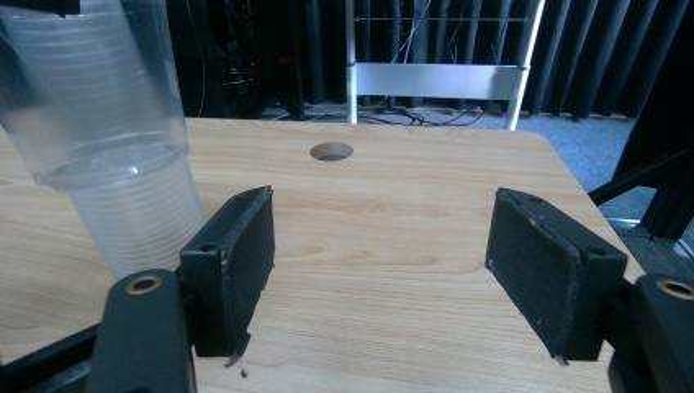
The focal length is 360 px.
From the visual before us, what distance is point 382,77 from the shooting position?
166.2 centimetres

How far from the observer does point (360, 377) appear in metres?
0.186

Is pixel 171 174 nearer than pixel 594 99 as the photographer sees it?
Yes

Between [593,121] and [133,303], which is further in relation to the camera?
[593,121]

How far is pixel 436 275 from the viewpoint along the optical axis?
24.5 centimetres

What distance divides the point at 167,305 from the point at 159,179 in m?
0.174

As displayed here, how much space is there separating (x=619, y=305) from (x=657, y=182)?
137.9 centimetres

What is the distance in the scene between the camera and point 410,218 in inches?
11.81

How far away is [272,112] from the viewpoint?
2.206 meters

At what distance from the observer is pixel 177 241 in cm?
23.6

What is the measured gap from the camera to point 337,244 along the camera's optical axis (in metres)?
0.274

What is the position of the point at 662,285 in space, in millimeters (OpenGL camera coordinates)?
(55, -16, -62)

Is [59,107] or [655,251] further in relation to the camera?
[655,251]

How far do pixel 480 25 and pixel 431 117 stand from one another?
0.524 m

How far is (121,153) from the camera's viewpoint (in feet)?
0.636

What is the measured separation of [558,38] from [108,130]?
217.1 cm

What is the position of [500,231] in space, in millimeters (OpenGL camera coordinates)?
(42, -10, -96)
